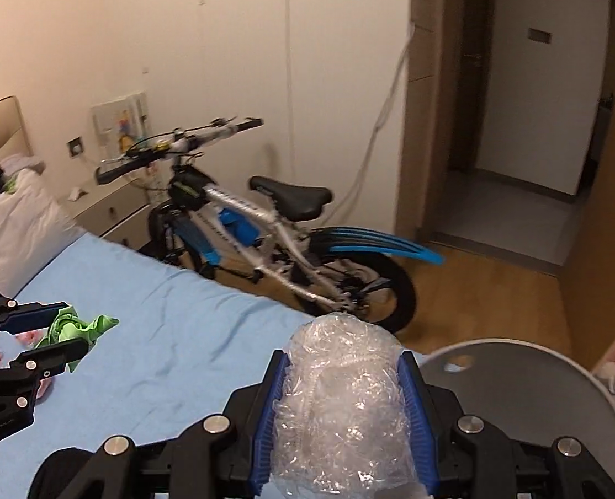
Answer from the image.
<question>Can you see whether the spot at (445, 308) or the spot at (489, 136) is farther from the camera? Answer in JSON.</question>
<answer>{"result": "spot at (489, 136)"}</answer>
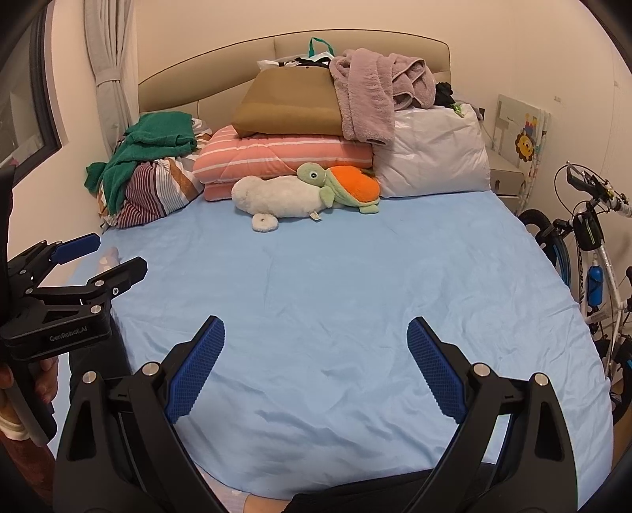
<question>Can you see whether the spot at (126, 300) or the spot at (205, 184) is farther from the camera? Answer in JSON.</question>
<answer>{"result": "spot at (205, 184)"}</answer>
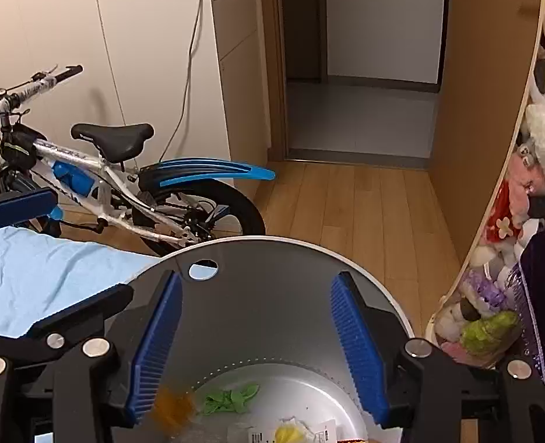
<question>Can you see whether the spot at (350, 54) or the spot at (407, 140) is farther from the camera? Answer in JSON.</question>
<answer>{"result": "spot at (350, 54)"}</answer>
